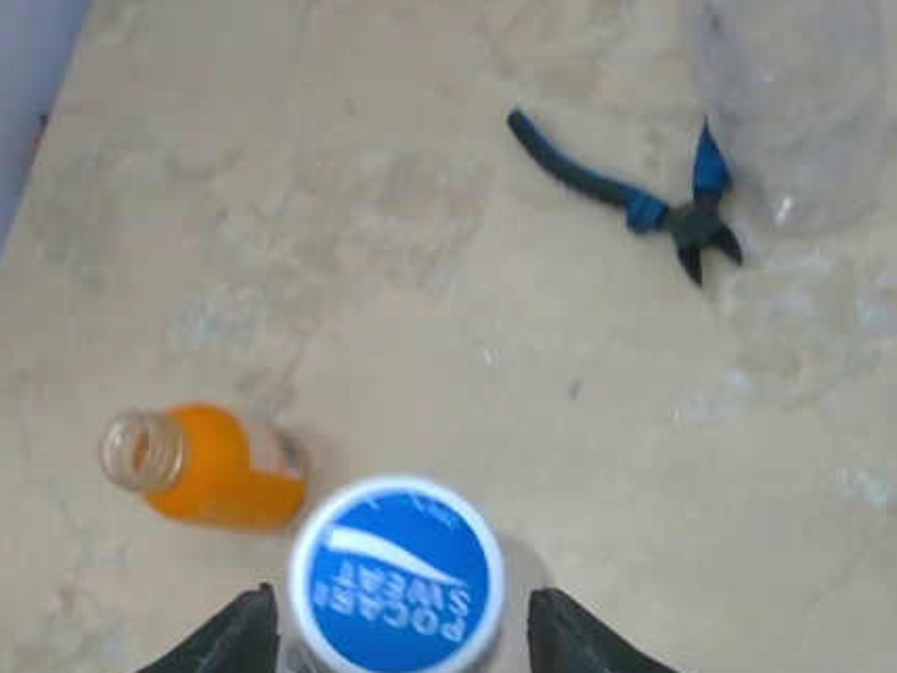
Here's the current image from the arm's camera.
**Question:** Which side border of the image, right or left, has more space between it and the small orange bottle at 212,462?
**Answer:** Right.

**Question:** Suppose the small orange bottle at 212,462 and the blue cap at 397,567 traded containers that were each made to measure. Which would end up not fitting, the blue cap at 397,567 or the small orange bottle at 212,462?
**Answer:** The small orange bottle.

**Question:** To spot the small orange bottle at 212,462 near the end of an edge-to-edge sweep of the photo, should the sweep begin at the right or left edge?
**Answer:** Right.

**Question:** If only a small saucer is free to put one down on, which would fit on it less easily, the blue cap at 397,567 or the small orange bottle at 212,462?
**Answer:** The small orange bottle.

